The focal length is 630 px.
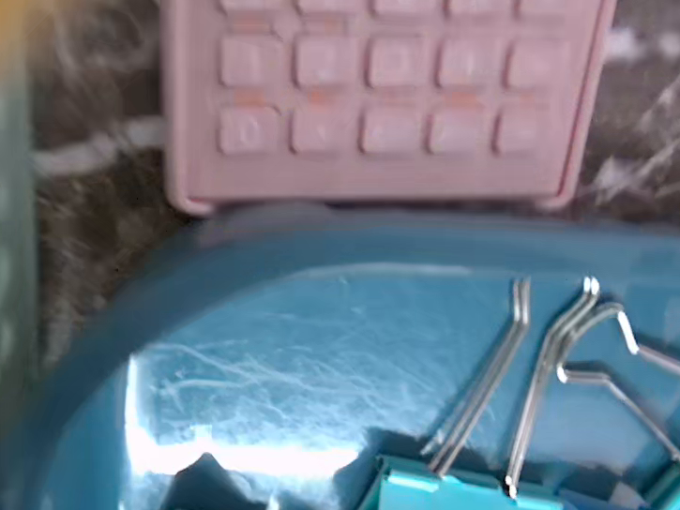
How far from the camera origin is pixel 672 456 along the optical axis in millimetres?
175

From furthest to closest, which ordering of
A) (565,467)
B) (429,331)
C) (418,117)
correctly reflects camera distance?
(565,467) > (429,331) > (418,117)

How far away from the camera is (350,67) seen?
114 mm

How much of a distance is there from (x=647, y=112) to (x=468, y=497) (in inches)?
3.57

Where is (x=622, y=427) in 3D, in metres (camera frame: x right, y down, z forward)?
(0.072, 0.044, 0.173)

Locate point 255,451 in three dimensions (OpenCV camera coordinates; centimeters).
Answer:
(-2.1, 4.4, 14.6)

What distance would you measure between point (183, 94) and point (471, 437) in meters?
0.105

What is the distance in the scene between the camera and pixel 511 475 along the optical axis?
0.165 metres

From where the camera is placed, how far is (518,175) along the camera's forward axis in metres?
0.131

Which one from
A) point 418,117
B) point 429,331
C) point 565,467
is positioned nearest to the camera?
point 418,117

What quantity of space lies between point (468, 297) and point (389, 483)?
46mm

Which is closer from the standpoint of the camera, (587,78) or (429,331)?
(587,78)

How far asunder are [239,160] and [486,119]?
0.148 feet

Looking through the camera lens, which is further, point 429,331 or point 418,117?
point 429,331

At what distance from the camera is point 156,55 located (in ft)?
0.388

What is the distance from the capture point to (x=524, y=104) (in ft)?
0.415

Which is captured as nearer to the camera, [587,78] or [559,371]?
[587,78]

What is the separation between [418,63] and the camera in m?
0.117

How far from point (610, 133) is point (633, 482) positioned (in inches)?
3.56

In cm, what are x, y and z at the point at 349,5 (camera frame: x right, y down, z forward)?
(0.0, -3.7, 11.1)

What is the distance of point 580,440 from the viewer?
171mm

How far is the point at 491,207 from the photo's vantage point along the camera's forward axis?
0.135 meters
